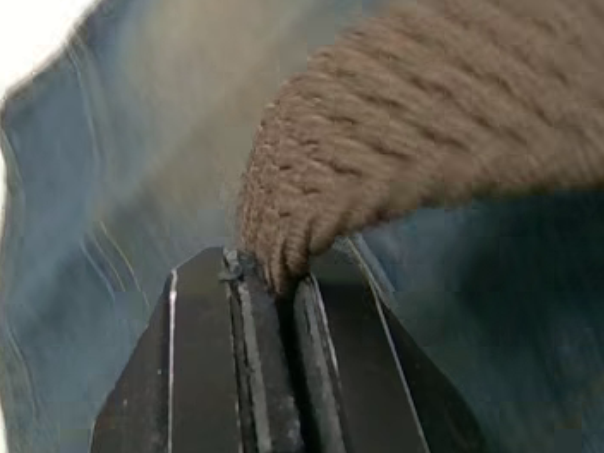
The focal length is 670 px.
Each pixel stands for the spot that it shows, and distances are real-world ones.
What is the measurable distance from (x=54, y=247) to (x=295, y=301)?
9.31 inches

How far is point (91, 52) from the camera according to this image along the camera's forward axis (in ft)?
1.093

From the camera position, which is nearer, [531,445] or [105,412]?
[105,412]

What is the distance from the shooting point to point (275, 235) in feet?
0.256

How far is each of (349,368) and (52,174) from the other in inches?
11.23

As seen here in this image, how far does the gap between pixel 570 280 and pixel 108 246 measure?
184mm

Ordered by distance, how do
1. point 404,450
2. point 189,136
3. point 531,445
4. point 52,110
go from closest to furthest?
point 404,450 → point 531,445 → point 189,136 → point 52,110

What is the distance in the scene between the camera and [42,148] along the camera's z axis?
33.7 centimetres

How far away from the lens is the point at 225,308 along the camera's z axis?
7.1cm

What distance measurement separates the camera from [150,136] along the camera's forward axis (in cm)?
26.3

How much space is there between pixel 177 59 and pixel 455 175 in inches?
8.85

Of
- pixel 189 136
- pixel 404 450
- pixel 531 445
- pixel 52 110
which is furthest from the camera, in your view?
pixel 52 110

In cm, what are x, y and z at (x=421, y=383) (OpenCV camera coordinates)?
(1.1, 1.5, 6.8)

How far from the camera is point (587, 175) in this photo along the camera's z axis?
0.081m

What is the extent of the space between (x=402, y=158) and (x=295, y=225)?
0.045 feet

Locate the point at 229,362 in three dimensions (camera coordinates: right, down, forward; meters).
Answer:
(-0.007, 0.013, 0.066)

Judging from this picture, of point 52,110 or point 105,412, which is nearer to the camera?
point 105,412

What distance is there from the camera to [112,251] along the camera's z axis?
253 millimetres

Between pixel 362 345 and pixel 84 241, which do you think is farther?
pixel 84 241

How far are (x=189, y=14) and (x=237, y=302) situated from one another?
240 millimetres

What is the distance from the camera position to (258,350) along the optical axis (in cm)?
6.8

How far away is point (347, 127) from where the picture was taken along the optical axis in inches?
3.06

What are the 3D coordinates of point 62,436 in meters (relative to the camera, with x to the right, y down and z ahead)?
(-0.083, 0.073, 0.228)
